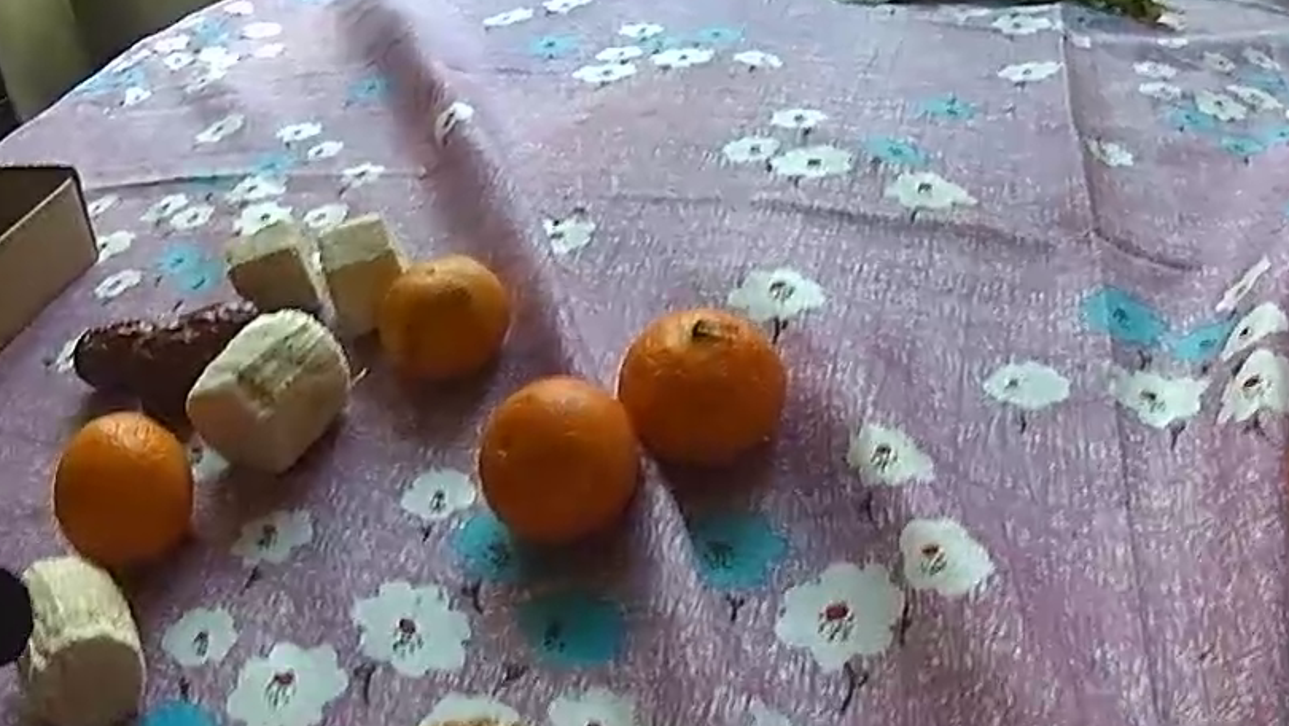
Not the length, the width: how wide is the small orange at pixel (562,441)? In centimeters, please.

The small orange at pixel (562,441): about 3.2 cm.

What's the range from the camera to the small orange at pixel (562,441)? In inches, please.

7.4 in from the camera.

